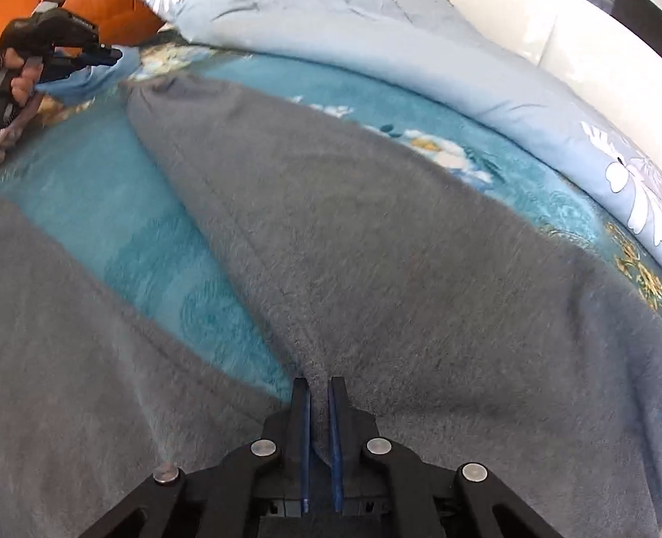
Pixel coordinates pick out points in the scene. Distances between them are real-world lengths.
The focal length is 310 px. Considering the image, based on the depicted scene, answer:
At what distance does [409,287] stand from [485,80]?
0.36m

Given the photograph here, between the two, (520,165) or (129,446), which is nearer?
(129,446)

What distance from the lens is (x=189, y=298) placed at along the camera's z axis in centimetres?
15.1

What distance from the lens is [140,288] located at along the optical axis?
15.1 centimetres

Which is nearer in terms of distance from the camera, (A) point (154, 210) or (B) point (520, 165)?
(A) point (154, 210)

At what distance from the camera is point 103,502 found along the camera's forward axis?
7.4 cm

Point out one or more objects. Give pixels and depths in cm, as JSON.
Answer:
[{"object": "teal floral blanket", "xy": [153, 243], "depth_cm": 17.3}]

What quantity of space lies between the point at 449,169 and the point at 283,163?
0.15 metres

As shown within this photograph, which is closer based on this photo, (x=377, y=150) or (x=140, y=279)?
(x=140, y=279)

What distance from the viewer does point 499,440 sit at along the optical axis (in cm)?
10.7

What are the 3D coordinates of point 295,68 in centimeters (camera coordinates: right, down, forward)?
(-4.7, -30.1, 39.2)

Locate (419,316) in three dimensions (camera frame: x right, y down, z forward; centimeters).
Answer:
(4.4, 2.2, 14.7)

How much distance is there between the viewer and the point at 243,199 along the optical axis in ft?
0.63

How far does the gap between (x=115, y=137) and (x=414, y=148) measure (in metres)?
0.31

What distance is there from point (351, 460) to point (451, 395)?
0.240 feet

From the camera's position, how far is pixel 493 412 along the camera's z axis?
0.12m

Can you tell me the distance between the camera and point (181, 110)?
0.879 ft

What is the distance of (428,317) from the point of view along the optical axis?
148 millimetres
